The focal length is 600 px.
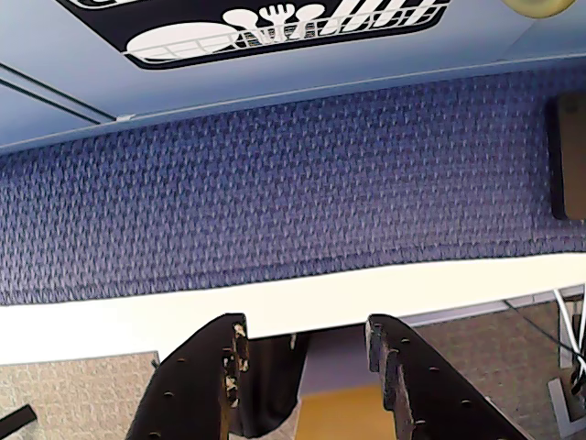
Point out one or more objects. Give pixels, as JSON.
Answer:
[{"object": "blue mat", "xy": [293, 183]}]

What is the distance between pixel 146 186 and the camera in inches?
10.66

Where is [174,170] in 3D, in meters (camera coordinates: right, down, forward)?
(-0.063, -0.021, 0.269)

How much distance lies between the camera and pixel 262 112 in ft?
0.871

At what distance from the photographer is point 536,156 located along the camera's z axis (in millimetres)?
265

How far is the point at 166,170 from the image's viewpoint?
26.9cm

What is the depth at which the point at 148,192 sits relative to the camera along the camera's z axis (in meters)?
0.271

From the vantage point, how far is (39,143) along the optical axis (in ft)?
0.879

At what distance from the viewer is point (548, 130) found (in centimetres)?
26.3

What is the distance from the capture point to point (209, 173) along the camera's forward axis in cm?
26.8
